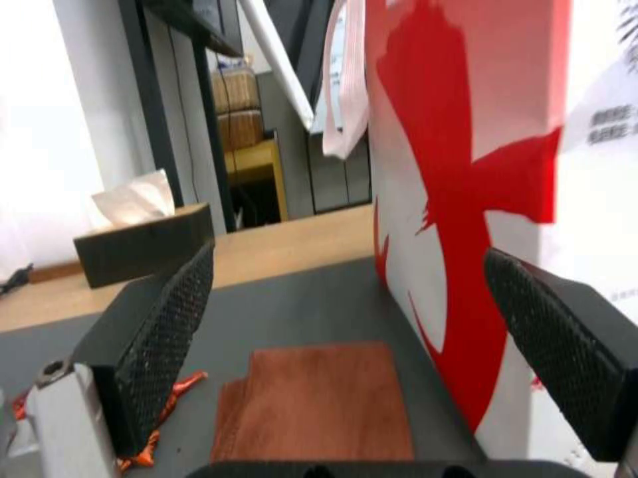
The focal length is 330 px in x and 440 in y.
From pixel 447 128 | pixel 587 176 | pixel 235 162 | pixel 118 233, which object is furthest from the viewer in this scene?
pixel 235 162

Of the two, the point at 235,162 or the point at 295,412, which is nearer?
the point at 295,412

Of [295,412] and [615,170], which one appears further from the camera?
[295,412]

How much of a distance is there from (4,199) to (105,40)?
37.9cm

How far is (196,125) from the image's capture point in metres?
1.128

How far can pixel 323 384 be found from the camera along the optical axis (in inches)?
10.43

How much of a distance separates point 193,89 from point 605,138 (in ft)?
3.879

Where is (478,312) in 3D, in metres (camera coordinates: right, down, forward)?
(0.094, 0.032, 0.192)

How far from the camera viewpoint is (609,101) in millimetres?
136

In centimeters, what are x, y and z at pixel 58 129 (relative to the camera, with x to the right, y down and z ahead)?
(-58.4, -18.7, 72.0)

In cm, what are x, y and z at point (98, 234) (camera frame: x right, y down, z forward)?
(-41.5, -0.8, 60.4)

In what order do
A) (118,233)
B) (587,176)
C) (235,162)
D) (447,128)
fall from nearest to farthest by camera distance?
(587,176)
(447,128)
(118,233)
(235,162)

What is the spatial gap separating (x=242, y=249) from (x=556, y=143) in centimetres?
57.8

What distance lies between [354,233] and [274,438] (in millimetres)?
389

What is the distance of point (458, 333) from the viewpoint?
0.216m

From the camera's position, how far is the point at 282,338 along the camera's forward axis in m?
0.360

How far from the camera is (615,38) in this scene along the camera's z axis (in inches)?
5.16

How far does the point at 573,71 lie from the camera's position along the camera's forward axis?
0.426 ft

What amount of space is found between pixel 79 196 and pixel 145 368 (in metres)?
0.868

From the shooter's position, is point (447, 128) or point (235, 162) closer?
point (447, 128)

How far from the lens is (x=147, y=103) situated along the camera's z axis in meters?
0.796

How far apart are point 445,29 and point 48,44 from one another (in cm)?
82.9

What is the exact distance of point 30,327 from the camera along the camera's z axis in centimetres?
52.2
